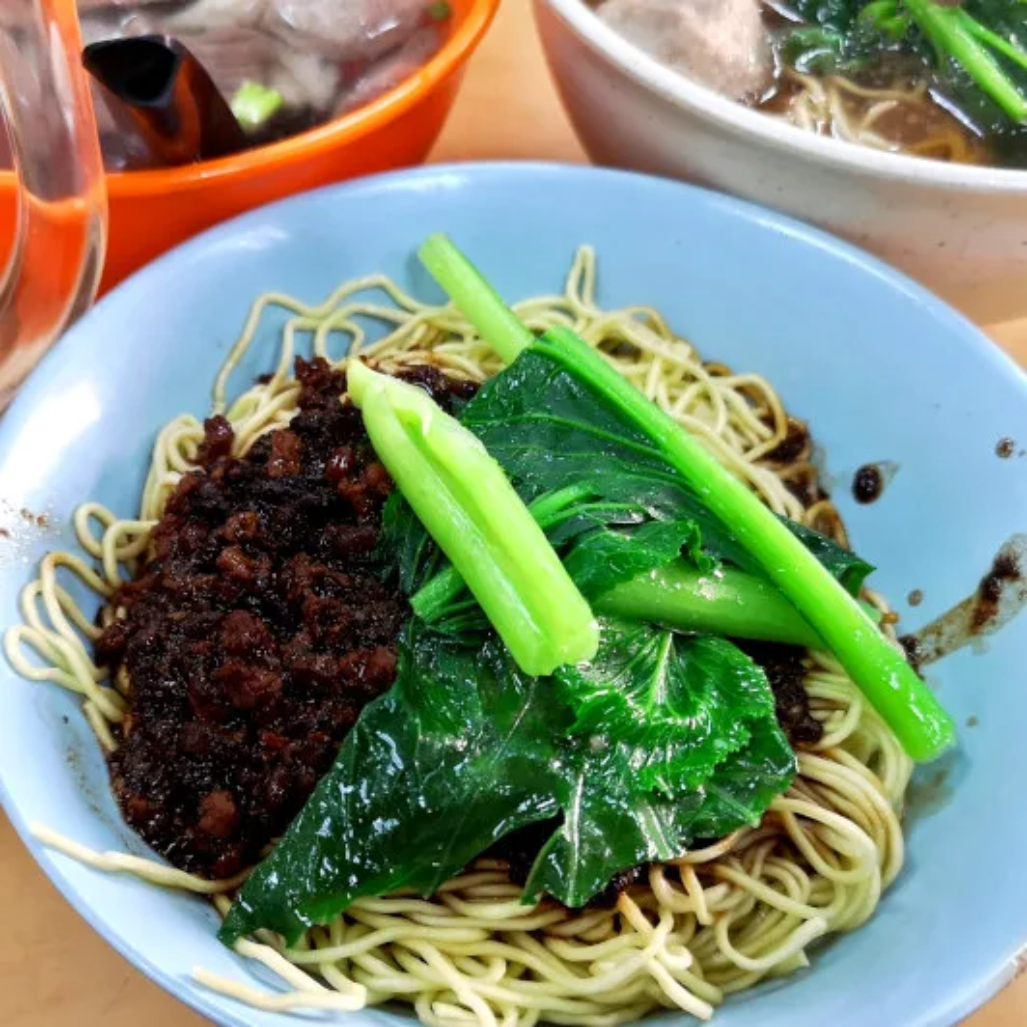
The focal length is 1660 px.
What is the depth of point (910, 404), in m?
0.360
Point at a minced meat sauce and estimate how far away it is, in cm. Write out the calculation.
Location: (277, 638)
Edge pixels: (120, 794), (473, 388)
Apparent size = √((473 − 120)² + (794 − 388)²) = 538 px
Real size ≈ 10.3 cm
Depth = focal length × real size ÷ apparent size = 1660 × 10.3 ÷ 538 = 31.8 cm
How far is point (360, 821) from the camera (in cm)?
29.5
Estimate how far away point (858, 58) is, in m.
0.411
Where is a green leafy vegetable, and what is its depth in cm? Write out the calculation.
Location: (522, 777)
Edge pixels: (248, 881), (773, 711)
Apparent size = √((773 − 248)² + (881 − 711)²) = 552 px
Real size ≈ 9.9 cm
Depth = focal length × real size ÷ apparent size = 1660 × 9.9 ÷ 552 = 29.8 cm
